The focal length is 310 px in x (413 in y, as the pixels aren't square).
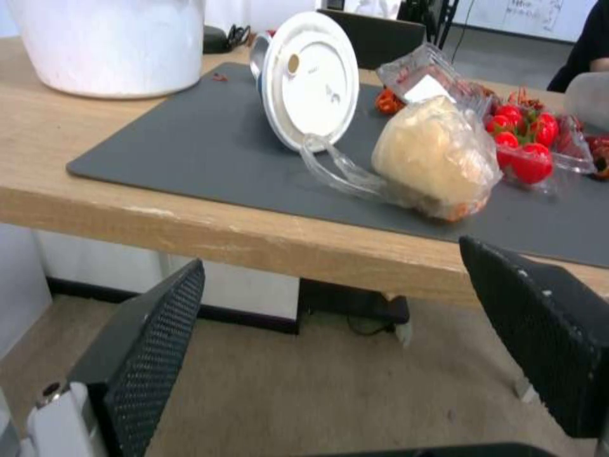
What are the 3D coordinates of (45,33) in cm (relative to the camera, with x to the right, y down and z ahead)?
(-26.0, -14.9, 30.8)

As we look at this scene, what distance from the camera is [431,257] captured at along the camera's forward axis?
7.70 inches

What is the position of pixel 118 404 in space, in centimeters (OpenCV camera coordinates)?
(-4.2, 2.9, 6.9)

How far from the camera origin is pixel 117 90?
338 mm

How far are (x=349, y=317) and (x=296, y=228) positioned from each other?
104.9cm

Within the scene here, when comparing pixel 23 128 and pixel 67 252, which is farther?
pixel 67 252

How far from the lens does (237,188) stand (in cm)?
23.0

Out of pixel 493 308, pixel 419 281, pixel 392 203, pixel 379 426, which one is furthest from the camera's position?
pixel 379 426

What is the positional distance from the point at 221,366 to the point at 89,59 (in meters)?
0.805

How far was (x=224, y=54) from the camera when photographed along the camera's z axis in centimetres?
62.2

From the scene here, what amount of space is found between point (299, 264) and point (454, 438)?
3.190 feet

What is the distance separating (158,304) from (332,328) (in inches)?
43.47

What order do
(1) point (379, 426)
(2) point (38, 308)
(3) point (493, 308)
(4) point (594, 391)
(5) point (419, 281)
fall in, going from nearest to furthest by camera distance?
(4) point (594, 391) → (3) point (493, 308) → (5) point (419, 281) → (1) point (379, 426) → (2) point (38, 308)

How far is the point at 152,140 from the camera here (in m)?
0.277

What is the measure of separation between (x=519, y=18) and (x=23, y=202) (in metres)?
2.899

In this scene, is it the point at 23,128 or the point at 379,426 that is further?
the point at 379,426

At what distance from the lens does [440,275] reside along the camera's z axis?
0.190 m

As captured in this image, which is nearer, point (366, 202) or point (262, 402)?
point (366, 202)

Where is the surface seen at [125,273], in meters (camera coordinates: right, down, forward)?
(-0.641, 0.113, 1.102)

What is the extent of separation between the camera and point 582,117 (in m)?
0.529

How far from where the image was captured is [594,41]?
4.998 feet

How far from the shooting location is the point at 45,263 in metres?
1.108

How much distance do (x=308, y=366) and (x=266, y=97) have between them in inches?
34.35
